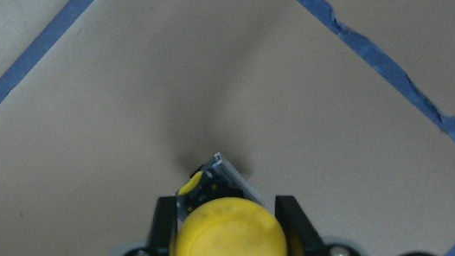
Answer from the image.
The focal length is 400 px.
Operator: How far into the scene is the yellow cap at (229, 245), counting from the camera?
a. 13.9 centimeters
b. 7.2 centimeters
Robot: a
